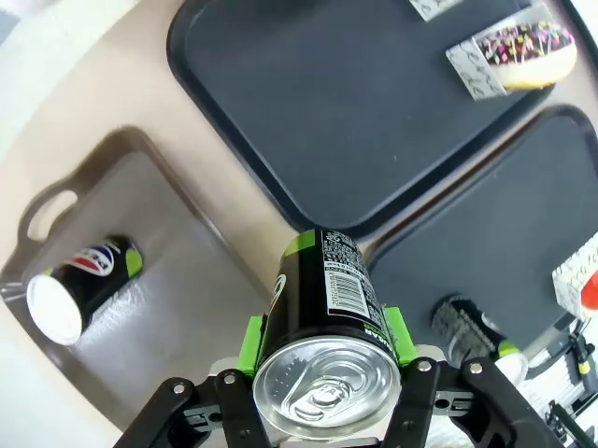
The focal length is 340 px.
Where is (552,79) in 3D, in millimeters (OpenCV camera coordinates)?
(191, -112, 185)

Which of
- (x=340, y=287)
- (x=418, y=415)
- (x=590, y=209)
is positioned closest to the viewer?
(x=418, y=415)

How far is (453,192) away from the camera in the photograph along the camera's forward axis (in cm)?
29.9

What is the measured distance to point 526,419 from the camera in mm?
69

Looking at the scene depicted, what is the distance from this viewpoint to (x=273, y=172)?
28.8 centimetres

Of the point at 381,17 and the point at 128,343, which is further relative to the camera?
the point at 128,343

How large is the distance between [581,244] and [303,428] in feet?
1.37

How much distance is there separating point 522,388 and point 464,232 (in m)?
0.55

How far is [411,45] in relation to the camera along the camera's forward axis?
261mm

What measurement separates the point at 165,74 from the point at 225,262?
0.18 meters

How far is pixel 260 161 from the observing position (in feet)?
0.93

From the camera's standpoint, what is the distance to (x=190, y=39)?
0.25 metres

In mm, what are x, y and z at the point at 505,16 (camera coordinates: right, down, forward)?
(210, -217, 250)

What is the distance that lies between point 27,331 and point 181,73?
346 millimetres

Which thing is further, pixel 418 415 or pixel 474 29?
pixel 474 29

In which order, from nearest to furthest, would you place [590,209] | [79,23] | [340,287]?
[340,287], [79,23], [590,209]

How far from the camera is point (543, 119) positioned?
0.28m

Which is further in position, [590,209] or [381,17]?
[590,209]

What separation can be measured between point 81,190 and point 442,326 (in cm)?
37.0

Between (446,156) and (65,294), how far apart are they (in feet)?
1.07

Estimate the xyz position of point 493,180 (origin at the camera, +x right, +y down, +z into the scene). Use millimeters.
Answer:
(193, -48, 296)

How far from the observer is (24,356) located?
33.6 cm

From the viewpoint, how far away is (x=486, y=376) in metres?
0.09
